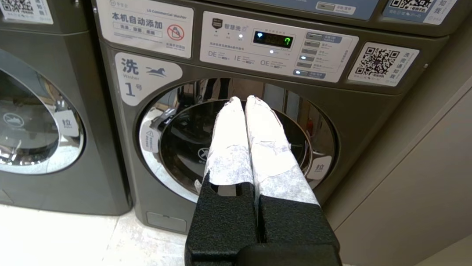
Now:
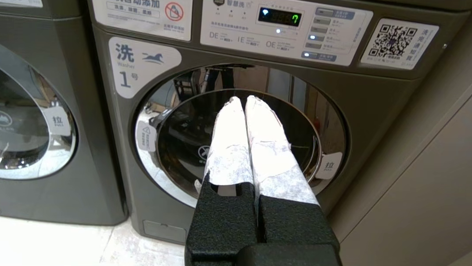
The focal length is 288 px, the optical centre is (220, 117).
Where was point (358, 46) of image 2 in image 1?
[345, 65]
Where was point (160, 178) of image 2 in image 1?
[161, 173]
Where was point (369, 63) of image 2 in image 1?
[356, 80]
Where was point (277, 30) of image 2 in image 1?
[271, 51]
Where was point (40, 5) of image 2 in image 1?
[51, 22]
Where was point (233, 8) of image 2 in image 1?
[230, 31]
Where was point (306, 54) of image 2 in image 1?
[297, 72]
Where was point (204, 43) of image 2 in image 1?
[204, 60]
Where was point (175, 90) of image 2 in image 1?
[176, 99]
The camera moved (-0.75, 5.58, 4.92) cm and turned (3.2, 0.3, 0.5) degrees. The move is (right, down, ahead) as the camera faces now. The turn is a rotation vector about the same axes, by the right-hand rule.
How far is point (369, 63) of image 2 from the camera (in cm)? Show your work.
Same point in image 1: (356, 80)
Lens distortion: small
Without the rotation = (356, 80) rotated by (-3.2, -0.3, -0.5) degrees = (353, 95)
Parallax in y = 95 - 63 = 32 px
Pixels from centre = 95 - 117 = -22 px
Depth = (focal length * move down - pixels from centre * move ahead) / parallax = (288 * 5.58 - (-22) * 4.92) / 32 = (1607.04 - (-108.24)) / 32 = 1715.28 / 32 = 53.6 cm
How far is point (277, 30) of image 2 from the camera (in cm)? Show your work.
Same point in image 1: (271, 51)
Lens distortion: small
Without the rotation = (271, 51) rotated by (-3.2, -0.3, -0.5) degrees = (268, 67)
Parallax in y = 67 - 30 = 37 px
Pixels from centre = 67 - 117 = -50 px
Depth = (focal length * move down - pixels from centre * move ahead) / parallax = (288 * 5.58 - (-50) * 4.92) / 37 = (1607.04 - (-246)) / 37 = 1853.04 / 37 = 50.1 cm
